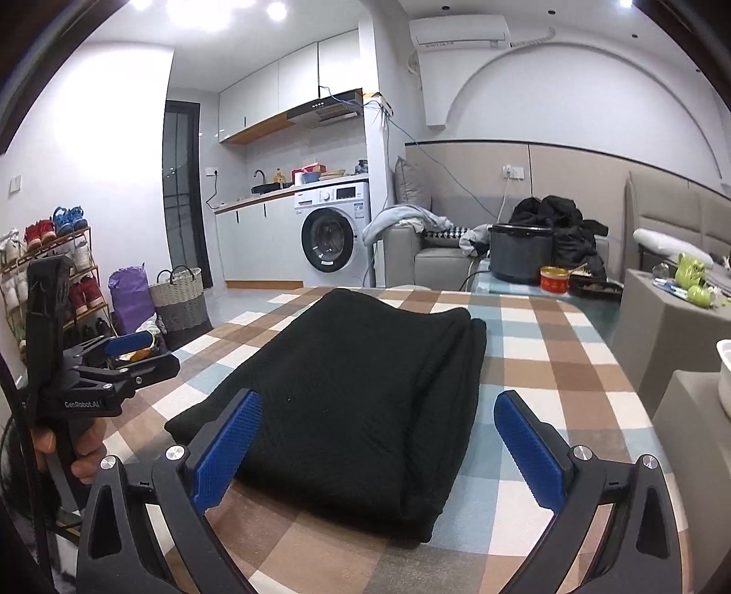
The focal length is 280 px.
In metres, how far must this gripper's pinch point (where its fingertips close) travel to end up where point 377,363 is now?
0.21

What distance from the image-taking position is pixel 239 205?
286.3 cm

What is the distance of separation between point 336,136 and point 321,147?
0.25m

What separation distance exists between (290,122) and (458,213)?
242.3 cm

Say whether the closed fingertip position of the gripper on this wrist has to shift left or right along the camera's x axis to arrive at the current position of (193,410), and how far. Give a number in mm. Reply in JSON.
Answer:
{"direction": "left", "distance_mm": 199}

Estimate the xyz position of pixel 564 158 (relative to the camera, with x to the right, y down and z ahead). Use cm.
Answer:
(197.8, -163.2, 208.4)

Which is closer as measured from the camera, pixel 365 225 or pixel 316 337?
pixel 316 337

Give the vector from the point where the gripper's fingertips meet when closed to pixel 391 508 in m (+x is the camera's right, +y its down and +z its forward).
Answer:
(0.009, 0.089, 0.019)

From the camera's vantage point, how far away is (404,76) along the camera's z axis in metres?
2.21

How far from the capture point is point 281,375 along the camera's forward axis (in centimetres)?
31.3

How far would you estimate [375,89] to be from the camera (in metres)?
1.83

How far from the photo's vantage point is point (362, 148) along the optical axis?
285.1 cm

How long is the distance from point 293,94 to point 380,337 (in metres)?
3.33

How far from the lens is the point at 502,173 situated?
8.009ft

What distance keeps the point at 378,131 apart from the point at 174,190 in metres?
2.52

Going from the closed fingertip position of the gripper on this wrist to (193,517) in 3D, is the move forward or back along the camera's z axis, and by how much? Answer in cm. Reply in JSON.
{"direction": "back", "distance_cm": 8.8}

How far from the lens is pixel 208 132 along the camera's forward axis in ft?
8.75

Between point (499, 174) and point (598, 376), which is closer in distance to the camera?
point (598, 376)

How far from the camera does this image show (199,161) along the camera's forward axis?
2.69 metres

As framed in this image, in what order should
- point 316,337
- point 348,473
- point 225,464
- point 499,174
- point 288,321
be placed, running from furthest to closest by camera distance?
1. point 499,174
2. point 288,321
3. point 316,337
4. point 348,473
5. point 225,464

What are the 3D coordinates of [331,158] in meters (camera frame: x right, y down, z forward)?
(-0.555, -1.927, 3.027)

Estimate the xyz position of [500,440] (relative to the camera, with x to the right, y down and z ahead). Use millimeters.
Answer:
(122, 124, 234)

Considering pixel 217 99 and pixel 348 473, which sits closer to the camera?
pixel 348 473

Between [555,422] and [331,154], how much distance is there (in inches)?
139.38

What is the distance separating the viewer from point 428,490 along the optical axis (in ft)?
0.58

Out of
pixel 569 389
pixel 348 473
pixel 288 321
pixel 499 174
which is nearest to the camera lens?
pixel 348 473

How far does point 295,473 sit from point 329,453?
0.113ft
